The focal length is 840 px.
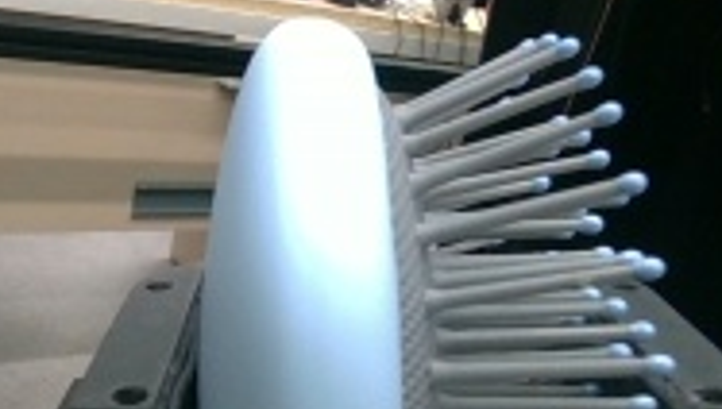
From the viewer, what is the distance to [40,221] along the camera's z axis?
132.6 cm

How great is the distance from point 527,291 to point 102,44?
0.930m

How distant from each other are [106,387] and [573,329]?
0.162 feet

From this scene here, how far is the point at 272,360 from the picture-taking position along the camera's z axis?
0.233 feet

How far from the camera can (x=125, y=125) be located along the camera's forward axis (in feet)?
4.370

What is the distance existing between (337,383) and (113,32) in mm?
953

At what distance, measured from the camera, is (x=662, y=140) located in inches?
56.34

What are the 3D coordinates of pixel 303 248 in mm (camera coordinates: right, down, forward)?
(-5, 4, 73)

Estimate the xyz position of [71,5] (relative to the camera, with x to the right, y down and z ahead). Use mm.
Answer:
(-413, -281, 1191)

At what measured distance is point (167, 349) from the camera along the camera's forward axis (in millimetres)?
89

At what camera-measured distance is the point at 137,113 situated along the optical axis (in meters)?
1.334

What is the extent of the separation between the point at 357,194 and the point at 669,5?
1412mm

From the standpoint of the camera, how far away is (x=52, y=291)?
178.0 cm

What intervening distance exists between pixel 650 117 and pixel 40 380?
45.25 inches

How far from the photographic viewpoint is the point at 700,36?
53.84 inches

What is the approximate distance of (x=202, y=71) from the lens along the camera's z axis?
3.321 ft

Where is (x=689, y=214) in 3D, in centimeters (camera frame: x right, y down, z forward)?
(53.2, 1.9, 141.3)

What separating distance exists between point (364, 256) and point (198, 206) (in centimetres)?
142.9

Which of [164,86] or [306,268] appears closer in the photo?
[306,268]
